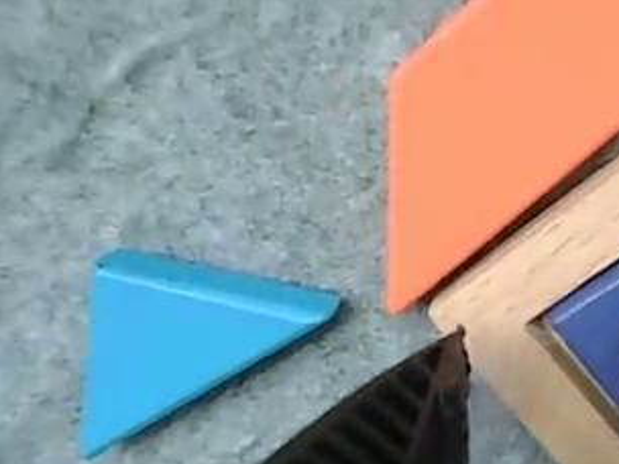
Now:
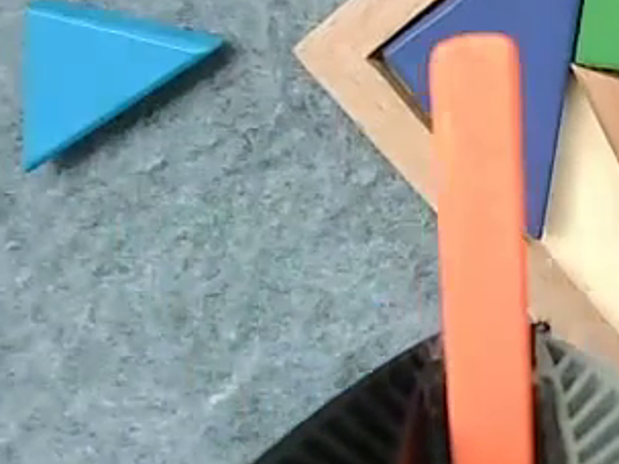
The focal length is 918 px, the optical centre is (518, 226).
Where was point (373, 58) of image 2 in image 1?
[533, 324]
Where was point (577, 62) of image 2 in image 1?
out of view
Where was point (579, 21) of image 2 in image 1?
out of view
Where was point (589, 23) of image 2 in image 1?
out of view
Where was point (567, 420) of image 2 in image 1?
on the gripper
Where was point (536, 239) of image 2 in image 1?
out of view
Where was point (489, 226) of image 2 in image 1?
out of view
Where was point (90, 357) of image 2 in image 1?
out of view
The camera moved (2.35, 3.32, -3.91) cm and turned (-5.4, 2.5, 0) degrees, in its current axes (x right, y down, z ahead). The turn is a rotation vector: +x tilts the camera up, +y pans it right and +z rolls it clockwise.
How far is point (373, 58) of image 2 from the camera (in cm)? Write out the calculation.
Match in image 1: (533, 324)
Lens distortion: small
Corrected for the turn = (533, 324) rotated by (5.4, -2.5, 0) degrees = (493, 237)
Parallax in y = 237 - 58 = 179 px
Pixels from centre = 237 - 226 = 11 px
Depth = (focal length · move down - pixels from centre · move ahead) / parallax = (918 · 3.32 - 11 · (-3.91)) / 179 = (3047.76 - (-43.01)) / 179 = 3090.77 / 179 = 17.3 cm
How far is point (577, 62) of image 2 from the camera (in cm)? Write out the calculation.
Match in image 1: out of view, so can't triangulate
Estimated depth ≈ 16.9 cm
